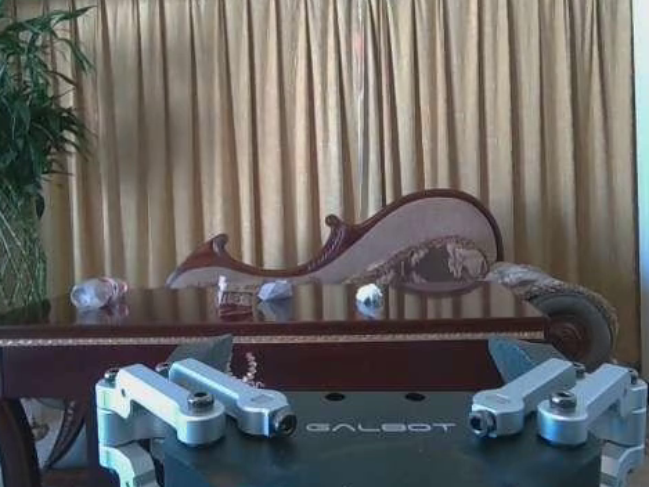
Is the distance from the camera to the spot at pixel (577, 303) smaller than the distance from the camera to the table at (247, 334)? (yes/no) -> no
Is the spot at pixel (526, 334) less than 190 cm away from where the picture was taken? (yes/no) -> yes
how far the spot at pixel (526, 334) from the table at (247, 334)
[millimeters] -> 538 mm
